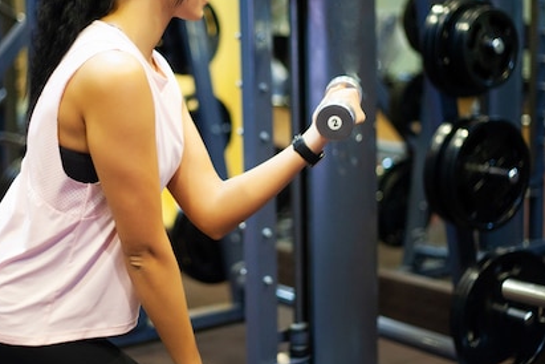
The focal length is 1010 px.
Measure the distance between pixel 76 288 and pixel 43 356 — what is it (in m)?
0.10

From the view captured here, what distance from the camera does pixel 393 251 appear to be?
14.3ft

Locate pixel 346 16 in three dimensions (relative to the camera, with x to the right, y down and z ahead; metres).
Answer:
(0.17, -0.37, 2.30)

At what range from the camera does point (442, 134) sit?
2.60 meters

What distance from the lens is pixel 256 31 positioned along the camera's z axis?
2148 mm

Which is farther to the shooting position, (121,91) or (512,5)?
(512,5)

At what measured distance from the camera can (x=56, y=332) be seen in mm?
1281

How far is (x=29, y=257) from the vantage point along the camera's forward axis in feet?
4.21

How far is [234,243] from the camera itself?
3.59m

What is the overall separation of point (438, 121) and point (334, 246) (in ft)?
1.82

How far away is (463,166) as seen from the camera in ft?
8.39

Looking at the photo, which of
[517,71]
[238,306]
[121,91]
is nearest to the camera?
[121,91]

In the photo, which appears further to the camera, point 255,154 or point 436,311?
point 436,311

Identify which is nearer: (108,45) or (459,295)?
(108,45)

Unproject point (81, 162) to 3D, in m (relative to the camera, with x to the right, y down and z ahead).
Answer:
(-0.24, -0.02, 1.26)

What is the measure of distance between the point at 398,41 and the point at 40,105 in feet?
23.3

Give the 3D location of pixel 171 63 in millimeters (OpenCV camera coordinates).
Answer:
(-368, -433, 3669)

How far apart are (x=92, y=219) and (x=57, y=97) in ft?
0.53

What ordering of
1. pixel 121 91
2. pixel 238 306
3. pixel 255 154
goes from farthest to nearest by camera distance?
pixel 238 306 > pixel 255 154 > pixel 121 91

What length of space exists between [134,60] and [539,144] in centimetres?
299

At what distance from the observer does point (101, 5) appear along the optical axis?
1318 mm

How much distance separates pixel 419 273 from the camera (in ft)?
12.6

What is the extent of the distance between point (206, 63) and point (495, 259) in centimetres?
139
